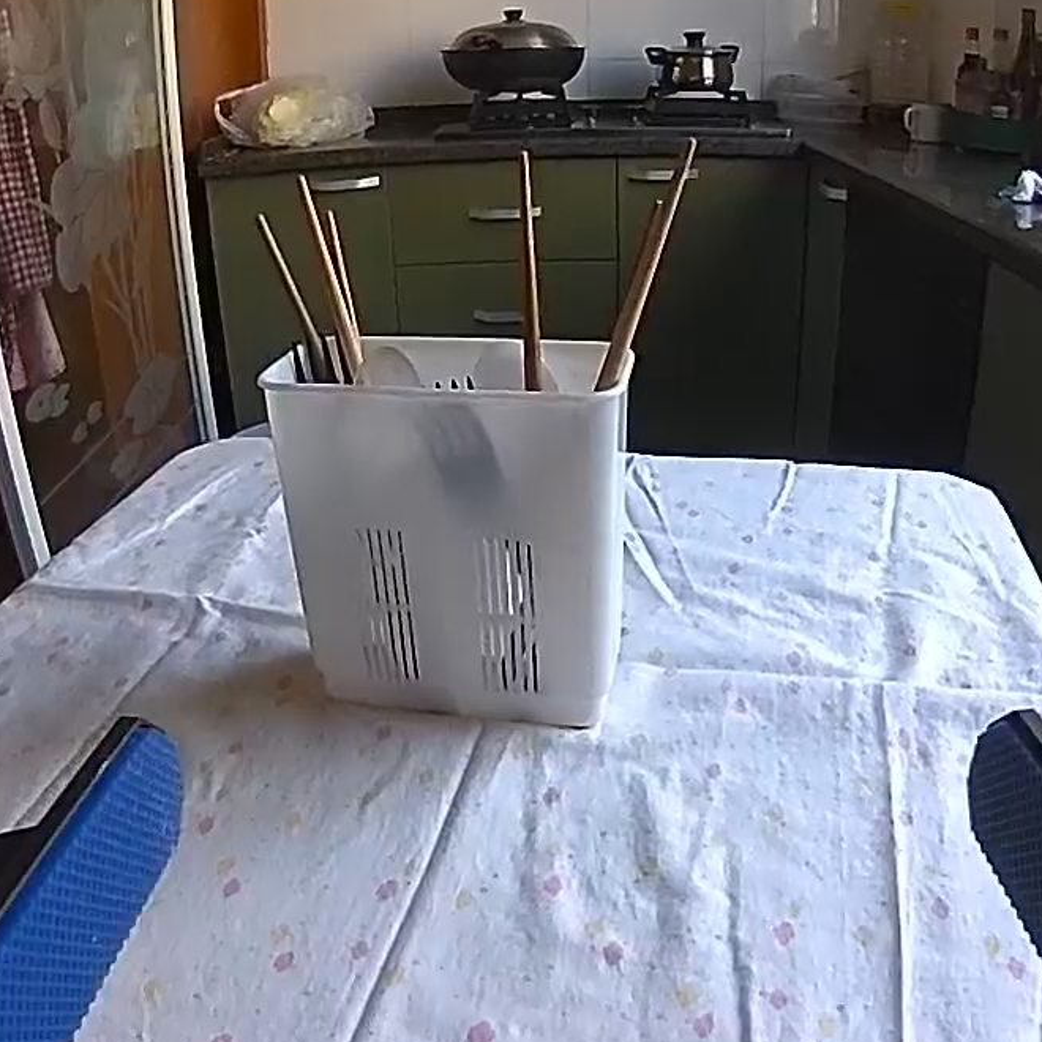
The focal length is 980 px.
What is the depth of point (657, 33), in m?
2.33
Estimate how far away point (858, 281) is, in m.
1.66
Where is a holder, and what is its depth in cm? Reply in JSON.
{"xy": [455, 518], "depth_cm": 38.2}
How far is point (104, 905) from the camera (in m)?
0.09
